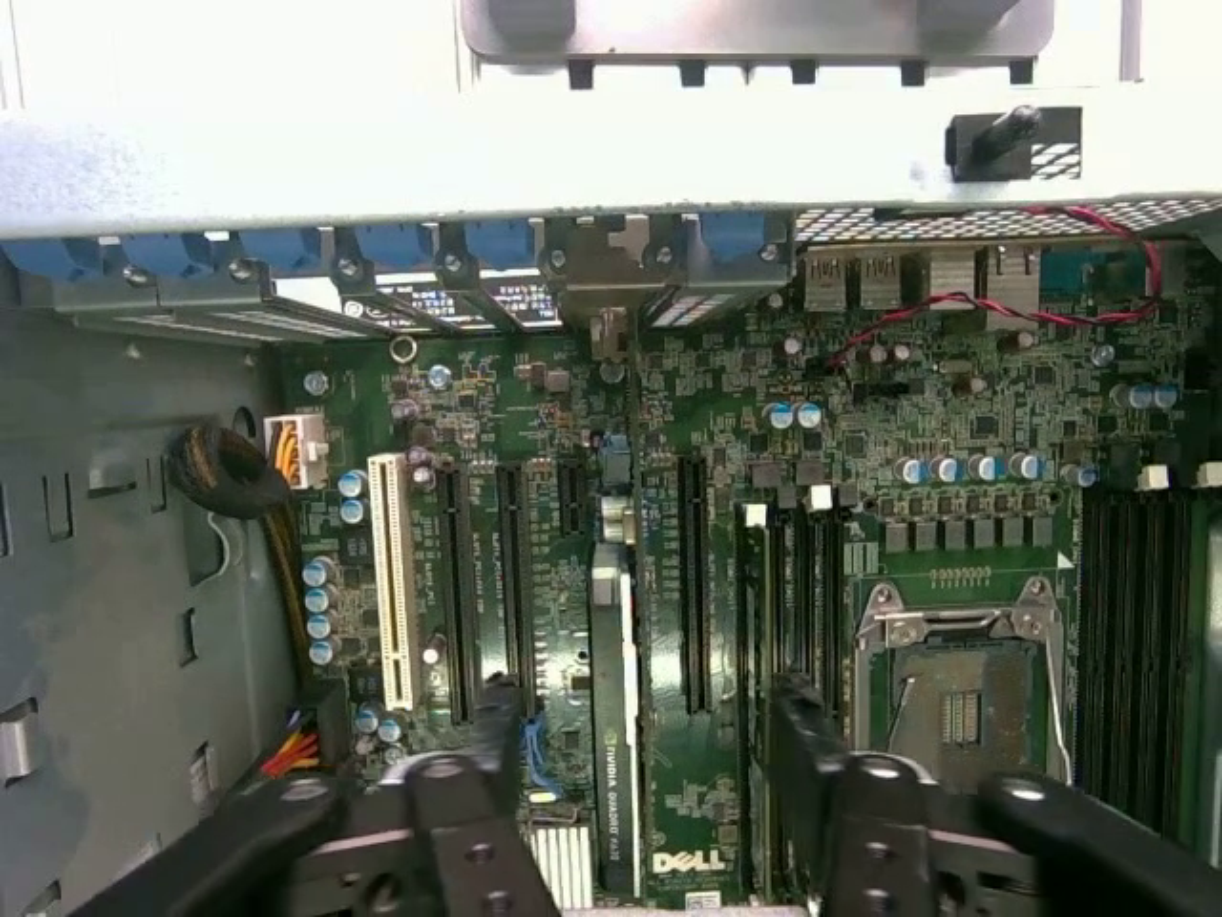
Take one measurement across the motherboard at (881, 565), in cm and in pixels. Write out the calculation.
Real span ≈ 31.6 cm
Endpoints: (307, 624), (1202, 533)
Apparent span = √((1202 - 307)² + (624 - 533)²) = 900 px
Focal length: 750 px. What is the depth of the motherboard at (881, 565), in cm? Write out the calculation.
Distance from the camera = focal length × real span / apparent span = 750 × 31.6 / 900 = 26.3 cm
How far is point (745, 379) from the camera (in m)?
0.26
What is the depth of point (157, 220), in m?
0.10
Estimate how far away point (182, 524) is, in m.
0.20
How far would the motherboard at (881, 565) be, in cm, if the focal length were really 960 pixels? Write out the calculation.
Distance from the camera = focal length × real span / apparent span = 960 × 31.6 / 900 = 33.7 cm
